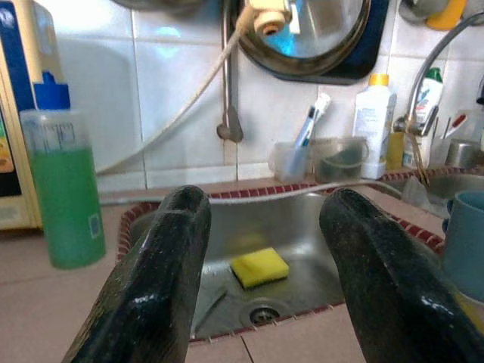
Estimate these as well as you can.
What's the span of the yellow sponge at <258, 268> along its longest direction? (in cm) I'd guess 9.7 cm.
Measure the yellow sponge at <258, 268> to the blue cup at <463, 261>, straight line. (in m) It comes to 0.354 m.
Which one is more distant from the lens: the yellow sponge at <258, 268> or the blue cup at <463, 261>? The yellow sponge, it's more distant.
